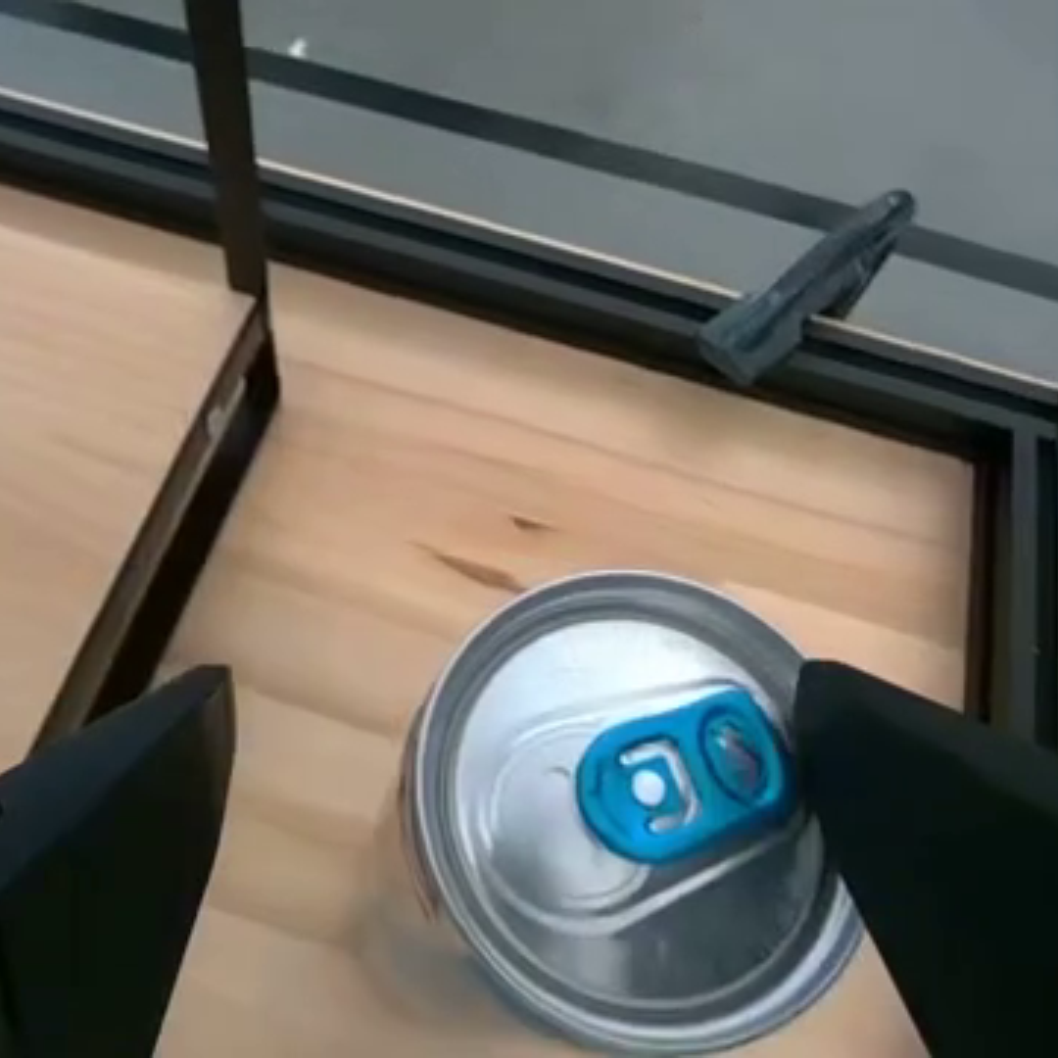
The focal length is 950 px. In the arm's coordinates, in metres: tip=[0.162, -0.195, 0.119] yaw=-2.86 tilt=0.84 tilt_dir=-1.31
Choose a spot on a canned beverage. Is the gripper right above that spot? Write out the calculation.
Canned beverage: pixel (609, 891)
Where the gripper would land: (528, 705)
Error right in the image ≈ 0.008 m
Error up in the image ≈ -0.021 m
Image right, in the arm's axes = (cos(yaw), sin(yaw)) = (cos(-2.86), sin(-2.86)) = (-0.961, -0.278)
Image up, in the arm's axes = (-sin(yaw), cos(yaw)) = (0.278, -0.961)
Move = error right · image right + error up · image up = 0.008 · (-0.961, -0.278) + (-0.021) · (0.278, -0.961) = (-0.014, 0.018) m
New position = tip + move = (0.162, -0.195) + (-0.014, 0.018) = (0.148, -0.177) m
Length of the move = √((-0.014)² + 0.018²) = 0.023 m
Lined up (within 0.02 m)? 0.023 ≥ 0.02, so no
